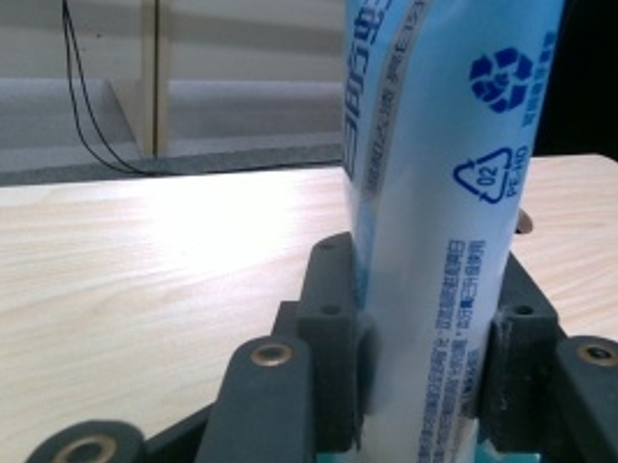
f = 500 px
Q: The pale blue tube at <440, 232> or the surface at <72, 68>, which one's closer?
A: Of the surface at <72, 68> and the pale blue tube at <440, 232>, the shallower in depth is the pale blue tube at <440, 232>.
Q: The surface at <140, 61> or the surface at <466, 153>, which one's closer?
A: Of the surface at <466, 153> and the surface at <140, 61>, the shallower in depth is the surface at <466, 153>.
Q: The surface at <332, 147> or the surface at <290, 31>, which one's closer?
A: Of the surface at <290, 31> and the surface at <332, 147>, the shallower in depth is the surface at <290, 31>.
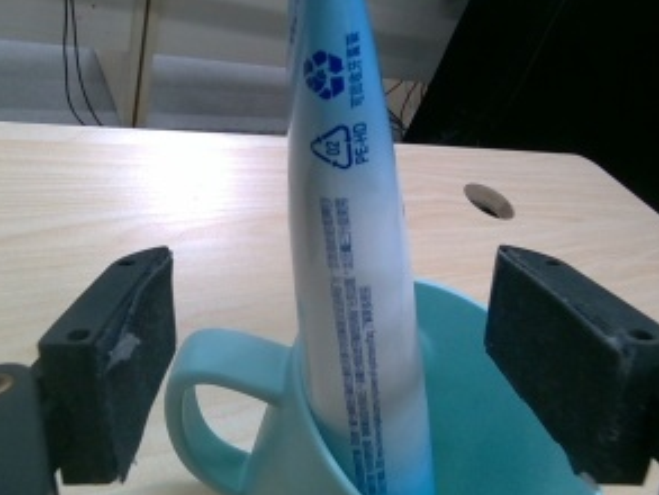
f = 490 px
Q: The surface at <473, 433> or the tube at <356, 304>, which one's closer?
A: Of the tube at <356, 304> and the surface at <473, 433>, the shallower in depth is the tube at <356, 304>.
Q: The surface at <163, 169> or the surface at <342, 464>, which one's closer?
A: Of the surface at <342, 464> and the surface at <163, 169>, the shallower in depth is the surface at <342, 464>.
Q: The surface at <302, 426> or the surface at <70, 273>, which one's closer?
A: Of the surface at <70, 273> and the surface at <302, 426>, the shallower in depth is the surface at <302, 426>.
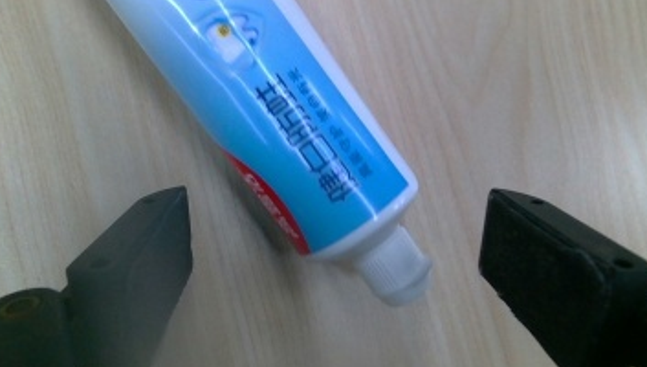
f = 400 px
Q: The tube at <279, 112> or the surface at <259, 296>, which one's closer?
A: Of the surface at <259, 296> and the tube at <279, 112>, the shallower in depth is the tube at <279, 112>.
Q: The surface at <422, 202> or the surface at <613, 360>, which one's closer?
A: Of the surface at <613, 360> and the surface at <422, 202>, the shallower in depth is the surface at <613, 360>.
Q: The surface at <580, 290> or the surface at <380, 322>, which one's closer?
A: Of the surface at <380, 322> and the surface at <580, 290>, the shallower in depth is the surface at <580, 290>.
